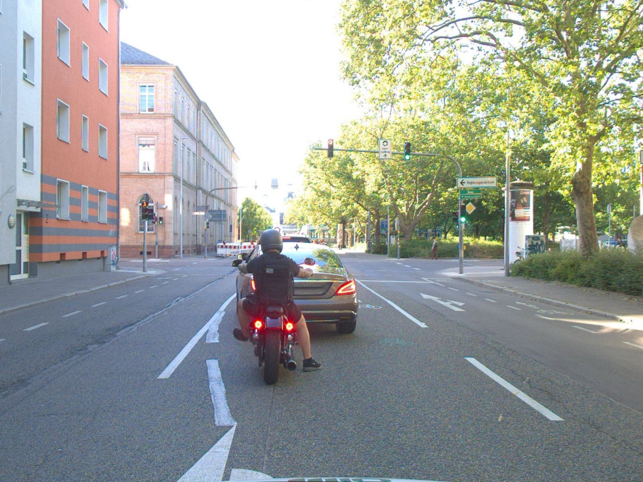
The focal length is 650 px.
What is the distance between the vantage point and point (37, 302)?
15.4 m

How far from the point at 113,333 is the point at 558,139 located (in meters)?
15.8

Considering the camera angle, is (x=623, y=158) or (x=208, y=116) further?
(x=208, y=116)

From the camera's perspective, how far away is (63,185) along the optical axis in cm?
2420

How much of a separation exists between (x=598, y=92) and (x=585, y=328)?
1244 cm

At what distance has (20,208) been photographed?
20.0 metres

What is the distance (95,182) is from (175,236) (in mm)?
21930

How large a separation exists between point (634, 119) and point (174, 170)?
115 ft

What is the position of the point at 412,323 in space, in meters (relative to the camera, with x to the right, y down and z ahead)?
(1.69, 1.47, 12.14)

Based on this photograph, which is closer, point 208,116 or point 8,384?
point 8,384

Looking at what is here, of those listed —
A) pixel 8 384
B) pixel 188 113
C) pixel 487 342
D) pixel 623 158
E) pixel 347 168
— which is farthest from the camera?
pixel 347 168

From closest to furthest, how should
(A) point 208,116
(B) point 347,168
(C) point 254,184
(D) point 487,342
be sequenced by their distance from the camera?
(D) point 487,342 < (C) point 254,184 < (A) point 208,116 < (B) point 347,168

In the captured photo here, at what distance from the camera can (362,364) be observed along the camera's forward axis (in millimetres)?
8012

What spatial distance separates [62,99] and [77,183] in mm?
3224

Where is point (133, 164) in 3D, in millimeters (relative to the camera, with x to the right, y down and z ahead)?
(-13963, -5421, 47757)

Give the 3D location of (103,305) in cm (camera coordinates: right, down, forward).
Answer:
(-522, 146, 1540)

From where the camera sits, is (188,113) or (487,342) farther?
(188,113)

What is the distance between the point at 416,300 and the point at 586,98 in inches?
377

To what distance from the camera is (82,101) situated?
84.0 feet

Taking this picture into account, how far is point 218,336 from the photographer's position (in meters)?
10.2

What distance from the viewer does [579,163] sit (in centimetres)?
1935

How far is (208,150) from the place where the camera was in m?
65.2

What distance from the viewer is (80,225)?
83.7 feet
